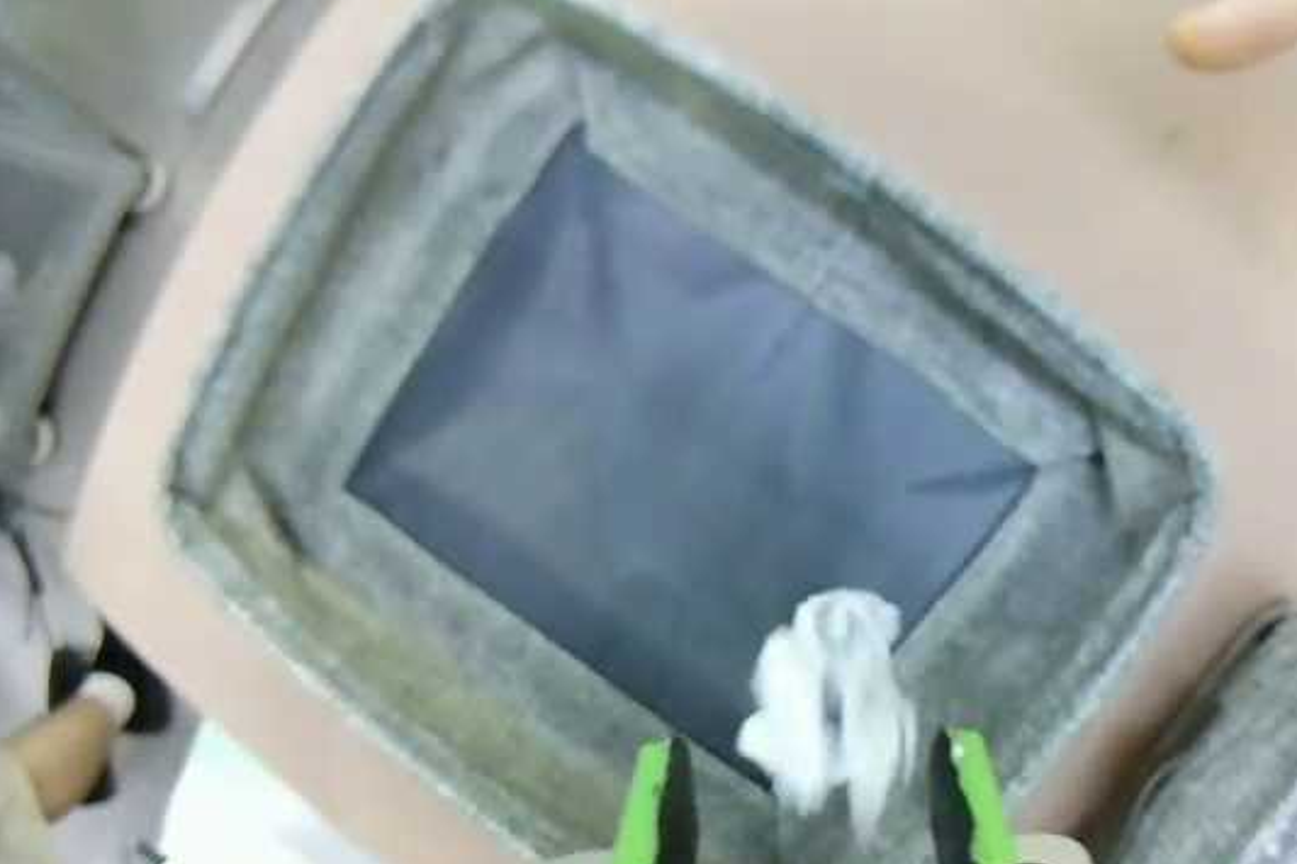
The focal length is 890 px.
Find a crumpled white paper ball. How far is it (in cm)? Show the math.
Location: (823, 692)
Endpoints: (802, 814), (875, 594)
Size in the image = sqrt((875 - 802)^2 + (814 - 594)^2) = 232 px
Actual size: about 8.4 cm
Distance = focal length * actual size / size in the image = 890 * 8.4 / 232 = 32.2 cm
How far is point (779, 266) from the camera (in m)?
0.297
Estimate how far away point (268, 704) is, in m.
0.345
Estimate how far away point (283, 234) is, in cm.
23.9
